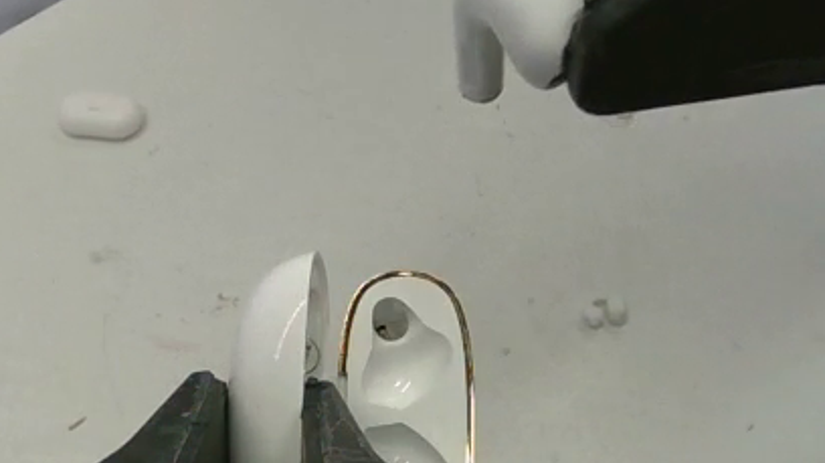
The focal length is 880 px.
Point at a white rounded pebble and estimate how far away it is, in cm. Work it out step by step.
Location: (98, 116)
Edge pixels: (59, 117), (144, 117)
Apparent span = 144 − 59 = 85 px
True span ≈ 6.6 cm
Depth = focal length × true span / apparent span = 880 × 6.6 / 85 = 68.3 cm
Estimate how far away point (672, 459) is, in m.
0.516
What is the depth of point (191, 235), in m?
0.623
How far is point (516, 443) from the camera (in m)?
0.525
